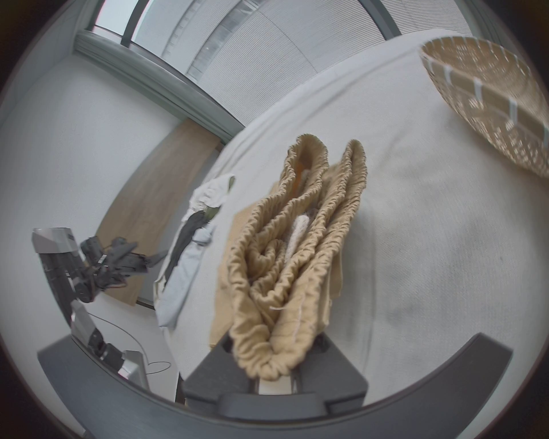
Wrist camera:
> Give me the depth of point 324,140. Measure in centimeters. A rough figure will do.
25 centimeters
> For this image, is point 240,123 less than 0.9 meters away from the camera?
no
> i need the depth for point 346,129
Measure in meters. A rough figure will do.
0.22 meters
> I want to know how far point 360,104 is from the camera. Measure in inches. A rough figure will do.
9 inches
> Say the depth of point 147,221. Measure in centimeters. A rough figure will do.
77 centimeters
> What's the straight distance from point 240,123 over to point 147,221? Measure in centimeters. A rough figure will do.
112 centimeters
